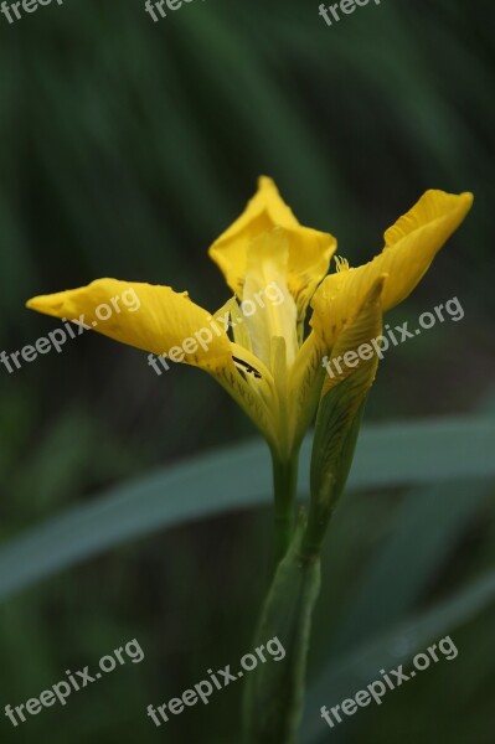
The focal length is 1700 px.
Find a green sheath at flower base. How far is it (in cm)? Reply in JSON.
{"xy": [343, 412], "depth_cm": 32.0}
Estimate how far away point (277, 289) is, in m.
0.363
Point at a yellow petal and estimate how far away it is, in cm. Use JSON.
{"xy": [144, 319], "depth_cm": 31.6}
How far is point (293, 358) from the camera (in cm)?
35.1
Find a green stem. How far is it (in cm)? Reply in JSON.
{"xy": [284, 502], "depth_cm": 33.6}
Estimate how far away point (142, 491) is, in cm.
40.7
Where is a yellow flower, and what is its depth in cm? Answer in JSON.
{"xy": [262, 315], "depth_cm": 36.1}
